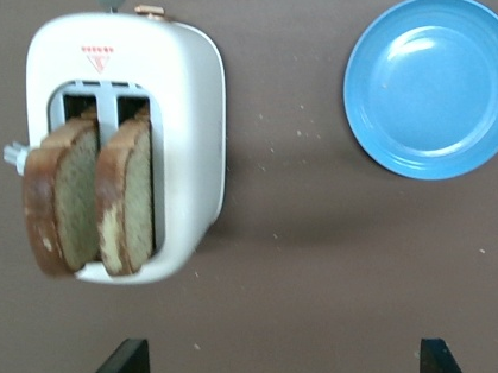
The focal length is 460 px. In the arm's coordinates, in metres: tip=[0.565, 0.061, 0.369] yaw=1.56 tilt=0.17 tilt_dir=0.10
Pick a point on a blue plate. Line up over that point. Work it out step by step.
Blue plate: at (435, 86)
Spot straight below the gripper: (299, 144)
Offset right in the picture ~ 0.153 m
Offset up in the picture ~ 0.064 m
Picture right, in the arm's axes = (cos(yaw), sin(yaw)) = (cos(1.56), sin(1.56)) = (0.011, 1.000)
Picture up, in the arm's axes = (-sin(yaw), cos(yaw)) = (-1.000, 0.011)
Move = offset right * picture right + offset up * picture up = 0.153 * (0.011, 1.000) + 0.064 * (-1.000, 0.011) = (-0.062, 0.154) m
Target = tip + move = (0.565, 0.061) + (-0.062, 0.154) = (0.503, 0.215) m
Distance to move = sqrt((-0.062)**2 + 0.154**2) = 0.166 m
Lined up before moving (within 0.02 m)? 0.166 >= 0.02, so no
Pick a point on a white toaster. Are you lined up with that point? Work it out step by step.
White toaster: at (191, 158)
Spot straight below the gripper: (299, 144)
Offset right in the picture ~ -0.086 m
Offset up in the picture ~ 0.020 m (measured parallel to the ground, though from here the point appears below the landing spot)
Picture right, in the arm's axes = (cos(yaw), sin(yaw)) = (cos(1.56), sin(1.56)) = (0.011, 1.000)
Picture up, in the arm's axes = (-sin(yaw), cos(yaw)) = (-1.000, 0.011)
Move = offset right * picture right + offset up * picture up = -0.086 * (0.011, 1.000) + 0.020 * (-1.000, 0.011) = (-0.021, -0.086) m
Target = tip + move = (0.565, 0.061) + (-0.021, -0.086) = (0.544, -0.025) m
Distance to move = sqrt((-0.021)**2 + (-0.086)**2) = 0.089 m
Lined up (within 0.02 m)? 0.089 >= 0.02, so no
